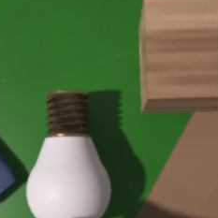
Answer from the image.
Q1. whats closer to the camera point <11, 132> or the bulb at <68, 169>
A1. the bulb at <68, 169>

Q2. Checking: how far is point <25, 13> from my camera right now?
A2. 171 mm

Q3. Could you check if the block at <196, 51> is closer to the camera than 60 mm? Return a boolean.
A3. false

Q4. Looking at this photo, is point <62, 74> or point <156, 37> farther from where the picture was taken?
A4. point <62, 74>

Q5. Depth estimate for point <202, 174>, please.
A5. 159 mm

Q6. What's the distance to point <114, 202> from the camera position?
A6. 158 mm

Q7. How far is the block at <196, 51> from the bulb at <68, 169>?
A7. 58 mm

